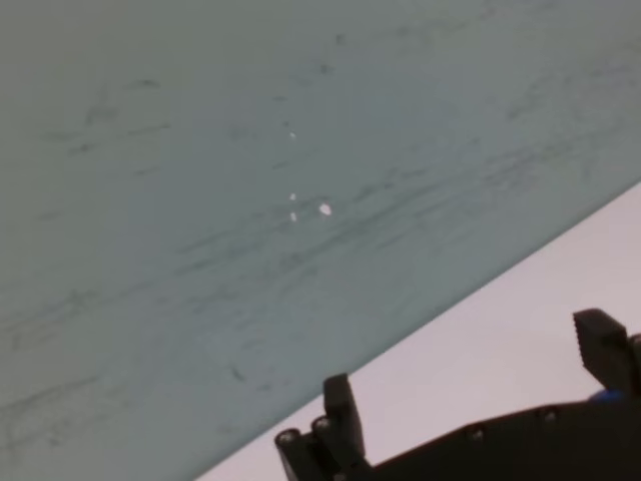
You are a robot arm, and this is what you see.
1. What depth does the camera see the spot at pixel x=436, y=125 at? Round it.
I'd estimate 0.48m.
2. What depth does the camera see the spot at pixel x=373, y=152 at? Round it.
I'd estimate 0.45m.
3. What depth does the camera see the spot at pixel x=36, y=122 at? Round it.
I'd estimate 0.33m.
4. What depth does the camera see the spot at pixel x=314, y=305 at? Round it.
I'd estimate 0.43m.
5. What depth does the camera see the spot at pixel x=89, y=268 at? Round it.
I'd estimate 0.35m.
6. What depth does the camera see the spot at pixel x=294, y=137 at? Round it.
I'd estimate 0.41m.
